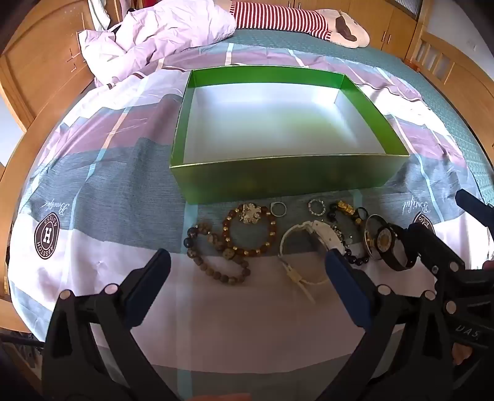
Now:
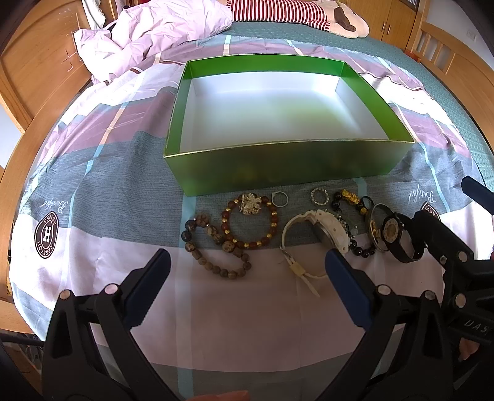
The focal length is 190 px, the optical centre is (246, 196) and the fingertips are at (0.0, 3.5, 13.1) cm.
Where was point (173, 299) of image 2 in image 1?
[174, 303]
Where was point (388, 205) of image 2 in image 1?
[383, 216]
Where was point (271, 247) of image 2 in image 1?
[269, 255]
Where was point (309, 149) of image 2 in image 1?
[307, 165]
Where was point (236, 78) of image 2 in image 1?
[238, 88]
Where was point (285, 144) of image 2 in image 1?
[286, 158]
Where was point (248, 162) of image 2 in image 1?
[249, 174]
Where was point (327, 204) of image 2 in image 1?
[324, 215]
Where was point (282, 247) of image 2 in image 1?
[280, 255]
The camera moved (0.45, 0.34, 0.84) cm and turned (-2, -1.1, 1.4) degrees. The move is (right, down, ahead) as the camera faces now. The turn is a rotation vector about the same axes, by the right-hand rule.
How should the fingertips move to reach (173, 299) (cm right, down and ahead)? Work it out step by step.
Same point in image 1: (174, 303)
Lens distortion: too large to triangulate
Estimated depth ≈ 15.2 cm
Right of the camera ≈ -6.9 cm
Down from the camera ≈ 9.8 cm
From the fingertips = (right, down, depth) - fingertips = (-6.9, 9.8, 15.2) - (0.0, 3.5, 13.1) = (-6.9, 6.3, 2.1) cm
Between the fingers? no
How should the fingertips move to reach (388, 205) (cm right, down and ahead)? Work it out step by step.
Same point in image 1: (383, 216)
Lens distortion: too large to triangulate
Estimated depth ≈ 19.5 cm
Right of the camera ≈ 18.3 cm
Down from the camera ≈ 1.2 cm
From the fingertips = (right, down, depth) - fingertips = (18.3, 1.2, 19.5) - (0.0, 3.5, 13.1) = (18.3, -2.3, 6.4) cm
Between the fingers? no
